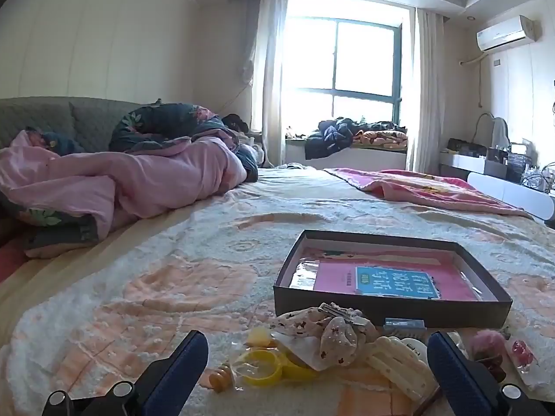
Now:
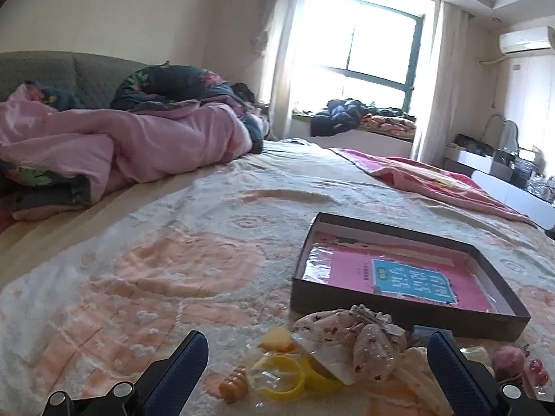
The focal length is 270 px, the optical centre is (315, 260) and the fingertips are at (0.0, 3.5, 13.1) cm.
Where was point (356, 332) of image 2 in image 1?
[323, 325]
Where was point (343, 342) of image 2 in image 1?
[312, 334]
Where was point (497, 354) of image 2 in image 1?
[474, 338]
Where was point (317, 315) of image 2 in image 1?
[291, 313]
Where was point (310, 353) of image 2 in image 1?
[287, 347]
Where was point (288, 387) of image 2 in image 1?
[265, 374]
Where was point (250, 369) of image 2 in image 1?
[233, 362]
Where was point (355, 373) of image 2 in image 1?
[321, 358]
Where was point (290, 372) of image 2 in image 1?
[267, 362]
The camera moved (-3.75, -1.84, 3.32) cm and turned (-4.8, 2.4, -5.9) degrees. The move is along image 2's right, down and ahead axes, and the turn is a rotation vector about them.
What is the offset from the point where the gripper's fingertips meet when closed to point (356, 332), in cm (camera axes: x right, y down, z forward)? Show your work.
Same point in image 1: (323, 325)
Lens distortion: small
Without the rotation = (323, 325) rotated by (4.8, -2.4, 5.9) degrees = (306, 301)
Shift in x = 306 − 356 = -50 px
Pixels from centre = 306 − 315 = -9 px
Depth = (focal length × move right − pixels from centre × move ahead) ÷ shift = (270 × (-3.75) − (-9) × 3.32) ÷ (-50) = (-1012.5 − (-29.88)) ÷ (-50) = -982.62 ÷ (-50) = 19.7 cm
Right of the camera ≈ 3.1 cm
Down from the camera ≈ 5.4 cm
Offset = (right, down, depth) − fingertips = (3.1, 5.4, 19.7) − (0.0, 3.5, 13.1) = (3.1, 1.9, 6.6) cm
Between the fingers? no
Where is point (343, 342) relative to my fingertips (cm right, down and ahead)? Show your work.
Same point in image 1: (312, 334)
Lens distortion: small
Without the rotation = (312, 334) rotated by (4.8, -2.4, 5.9) degrees = (295, 309)
Shift in x = 295 − 343 = -48 px
Pixels from centre = 295 − 315 = -20 px
Depth = (focal length × move right − pixels from centre × move ahead) ÷ shift = (270 × (-3.75) − (-20) × 3.32) ÷ (-48) = (-1012.5 − (-66.4)) ÷ (-48) = -946.1 ÷ (-48) = 19.7 cm
Right of the camera ≈ 2.1 cm
Down from the camera ≈ 6.2 cm
Offset = (right, down, depth) − fingertips = (2.1, 6.2, 19.7) − (0.0, 3.5, 13.1) = (2.1, 2.7, 6.6) cm
Between the fingers? no
